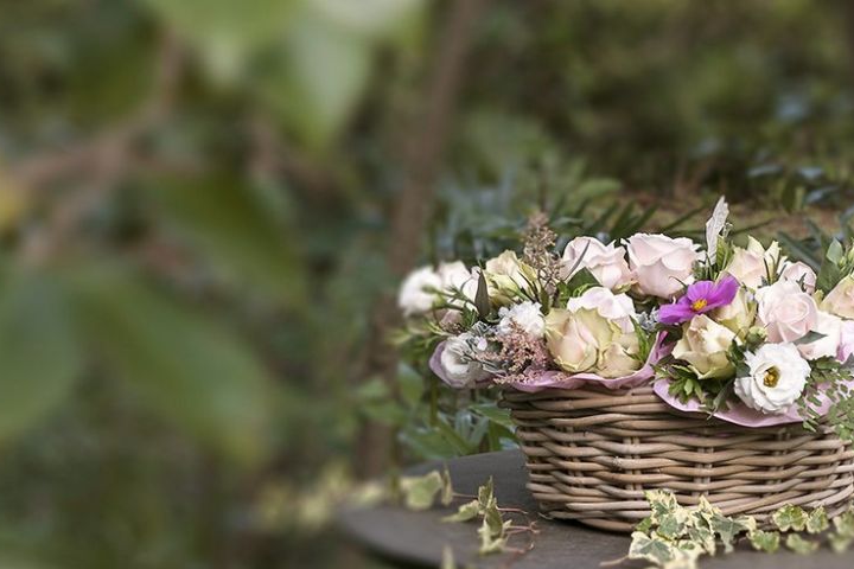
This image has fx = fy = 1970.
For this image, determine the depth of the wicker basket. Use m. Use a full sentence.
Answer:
From the look of it, the wicker basket is 1.52 meters from the camera.
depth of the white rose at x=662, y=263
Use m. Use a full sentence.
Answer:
The depth at the white rose at x=662, y=263 is 1.55 meters.
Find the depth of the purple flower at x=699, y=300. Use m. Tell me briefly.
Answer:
The depth of the purple flower at x=699, y=300 is 1.52 meters.
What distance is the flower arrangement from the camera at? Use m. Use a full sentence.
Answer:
The z-distance from the camera to the flower arrangement is 1.53 meters.
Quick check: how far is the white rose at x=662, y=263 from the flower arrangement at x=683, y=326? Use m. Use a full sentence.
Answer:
The white rose at x=662, y=263 and the flower arrangement at x=683, y=326 are 0.06 meters apart.
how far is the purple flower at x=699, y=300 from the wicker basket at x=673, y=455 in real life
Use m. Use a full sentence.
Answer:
The vector from the wicker basket at x=673, y=455 to the purple flower at x=699, y=300 has a length of 0.12 meters.
